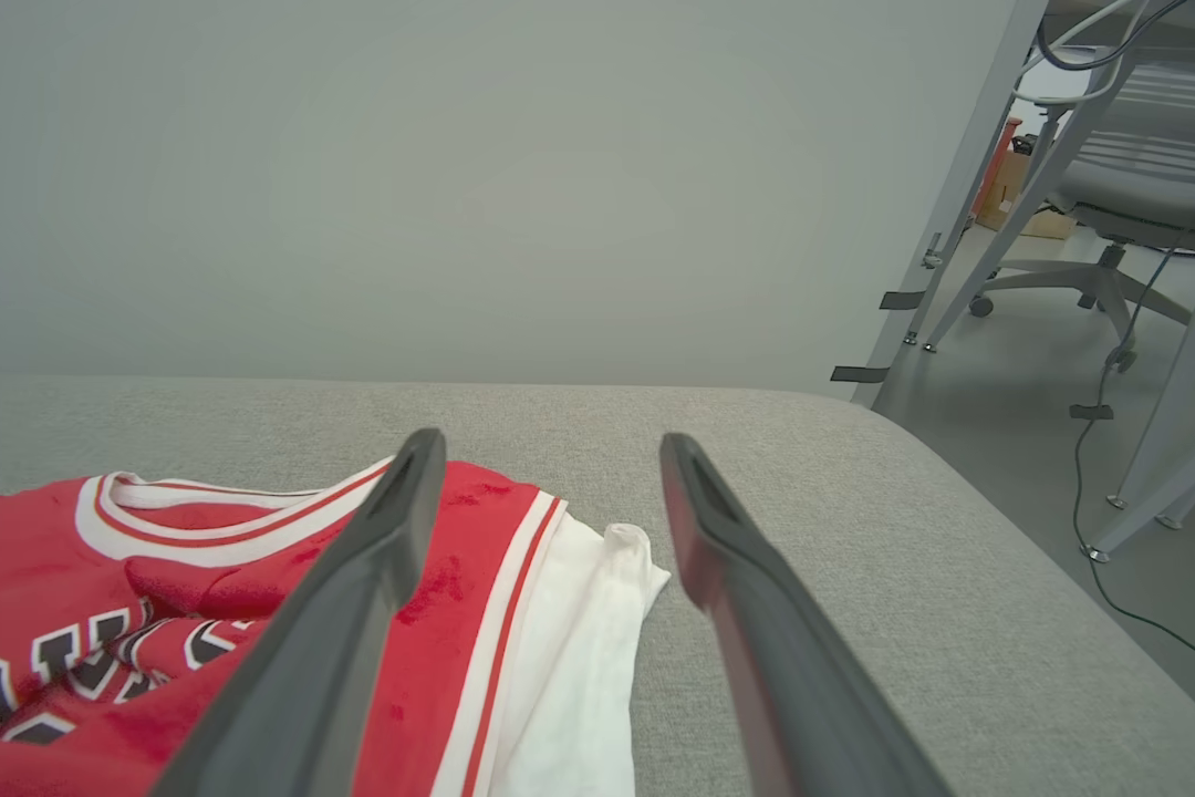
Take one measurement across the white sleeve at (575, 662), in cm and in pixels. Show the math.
Physical size: about 4.4 cm
Edges: (518, 653), (632, 672)
Size in the image = sqrt((632 - 518)^2 + (672 - 653)^2) = 116 px
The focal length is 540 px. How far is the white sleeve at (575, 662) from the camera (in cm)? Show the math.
Depth = focal length * physical size / size in the image = 540 * 4.4 / 116 = 20.5 cm
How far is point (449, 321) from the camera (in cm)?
55.5
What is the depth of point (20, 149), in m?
0.473
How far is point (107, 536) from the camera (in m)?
0.222
